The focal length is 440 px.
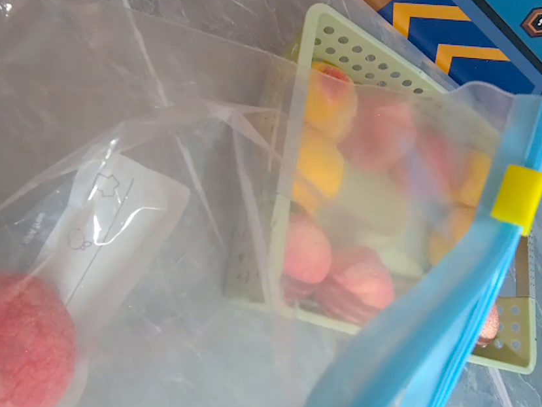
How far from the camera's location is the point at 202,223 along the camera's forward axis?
1.073 ft

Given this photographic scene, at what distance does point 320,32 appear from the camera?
0.33 m

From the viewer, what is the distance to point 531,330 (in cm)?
39.2

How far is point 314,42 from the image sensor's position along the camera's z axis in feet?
1.12

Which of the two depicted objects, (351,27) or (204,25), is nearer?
(351,27)

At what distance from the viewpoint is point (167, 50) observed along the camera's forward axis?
0.33m

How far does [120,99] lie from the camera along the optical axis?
31.0 centimetres

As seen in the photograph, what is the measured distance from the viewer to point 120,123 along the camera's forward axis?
0.31 m

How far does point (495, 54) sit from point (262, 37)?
12.77 inches

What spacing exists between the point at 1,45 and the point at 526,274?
456 millimetres

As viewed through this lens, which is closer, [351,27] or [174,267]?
[174,267]

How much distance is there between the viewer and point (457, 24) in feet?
1.66

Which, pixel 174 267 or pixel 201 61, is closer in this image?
pixel 174 267

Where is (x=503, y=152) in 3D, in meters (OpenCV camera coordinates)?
(0.063, -0.013, 0.114)

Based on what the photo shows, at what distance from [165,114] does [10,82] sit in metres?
0.10

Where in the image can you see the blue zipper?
(423, 353)

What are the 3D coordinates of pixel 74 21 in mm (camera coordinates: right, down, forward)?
(-130, -114, 302)

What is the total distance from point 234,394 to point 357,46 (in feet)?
0.86
